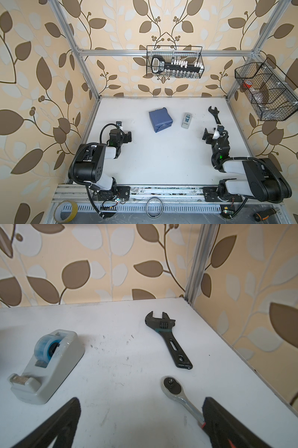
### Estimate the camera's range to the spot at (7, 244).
32 centimeters, roughly.

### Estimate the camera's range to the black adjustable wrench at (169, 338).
30 centimeters, roughly.

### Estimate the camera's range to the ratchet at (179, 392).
20 centimeters, roughly.

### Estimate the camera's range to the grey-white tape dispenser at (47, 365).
19 centimeters, roughly.

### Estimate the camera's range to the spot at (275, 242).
27 centimeters, roughly.

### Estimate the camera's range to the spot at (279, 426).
19 centimeters, roughly.

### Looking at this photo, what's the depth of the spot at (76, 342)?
I'd say 23 centimeters.

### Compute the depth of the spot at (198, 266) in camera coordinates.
Looks like 46 centimeters.

